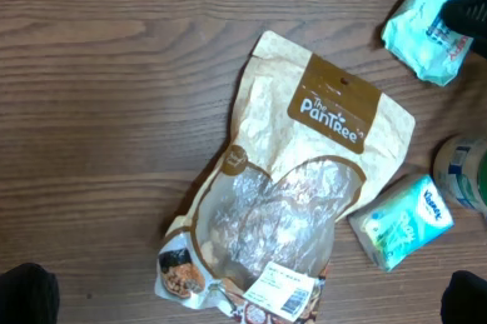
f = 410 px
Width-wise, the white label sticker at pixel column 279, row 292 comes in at 4.1 centimetres.
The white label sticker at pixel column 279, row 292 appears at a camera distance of 30.6 centimetres.
